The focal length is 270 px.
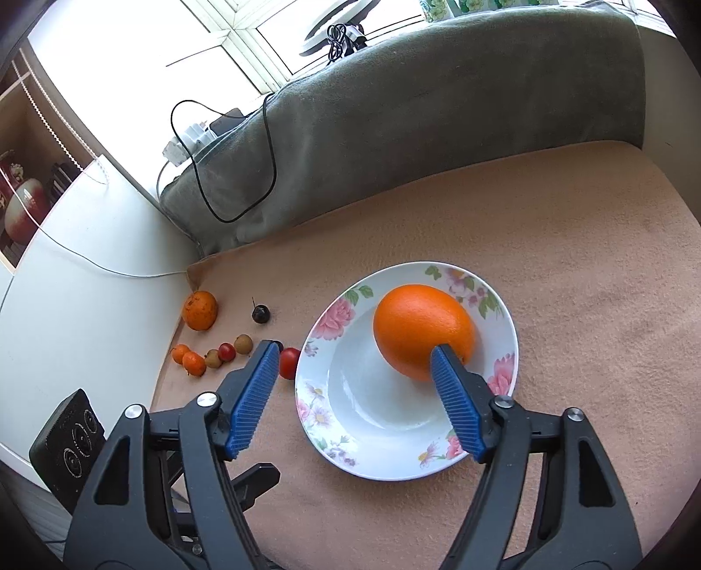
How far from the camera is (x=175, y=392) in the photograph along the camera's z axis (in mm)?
366

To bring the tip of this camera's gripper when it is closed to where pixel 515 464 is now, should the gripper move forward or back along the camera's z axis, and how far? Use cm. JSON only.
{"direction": "back", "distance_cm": 8.3}

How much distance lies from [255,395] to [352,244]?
0.271 meters

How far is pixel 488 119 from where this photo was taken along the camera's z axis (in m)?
0.234

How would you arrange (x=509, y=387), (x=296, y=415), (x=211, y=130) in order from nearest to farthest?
(x=509, y=387) < (x=296, y=415) < (x=211, y=130)

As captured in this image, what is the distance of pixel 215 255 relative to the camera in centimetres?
50.5

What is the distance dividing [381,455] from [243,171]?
374 mm

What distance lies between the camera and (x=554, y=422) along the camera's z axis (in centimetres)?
6.1

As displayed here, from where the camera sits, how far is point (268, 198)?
379mm

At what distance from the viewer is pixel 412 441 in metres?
0.159

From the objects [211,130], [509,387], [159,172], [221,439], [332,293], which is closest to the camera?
[221,439]

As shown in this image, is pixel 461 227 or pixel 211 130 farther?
pixel 211 130

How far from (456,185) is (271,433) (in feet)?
1.125

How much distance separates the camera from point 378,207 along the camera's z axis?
1.140 ft

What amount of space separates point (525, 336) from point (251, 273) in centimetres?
40.5

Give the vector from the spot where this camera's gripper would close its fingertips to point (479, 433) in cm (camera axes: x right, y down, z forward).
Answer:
(3.6, 0.9, -6.6)

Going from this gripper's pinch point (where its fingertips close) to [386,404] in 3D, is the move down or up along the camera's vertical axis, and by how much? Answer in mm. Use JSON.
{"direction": "down", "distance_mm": 65}

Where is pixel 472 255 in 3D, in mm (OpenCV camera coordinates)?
(115, -21, 241)

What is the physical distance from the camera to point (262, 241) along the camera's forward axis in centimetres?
45.7

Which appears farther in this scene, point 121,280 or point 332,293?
point 121,280

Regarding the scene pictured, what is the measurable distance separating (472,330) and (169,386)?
505mm

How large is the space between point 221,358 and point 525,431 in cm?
37.4

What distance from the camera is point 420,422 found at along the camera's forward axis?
17.3 cm

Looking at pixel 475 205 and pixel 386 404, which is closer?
pixel 386 404

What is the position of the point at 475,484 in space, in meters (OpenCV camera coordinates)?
(0.082, 0.139, 0.127)

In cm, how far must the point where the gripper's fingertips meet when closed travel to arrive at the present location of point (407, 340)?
4.7

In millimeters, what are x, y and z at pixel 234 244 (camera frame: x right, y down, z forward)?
(-236, -66, 503)
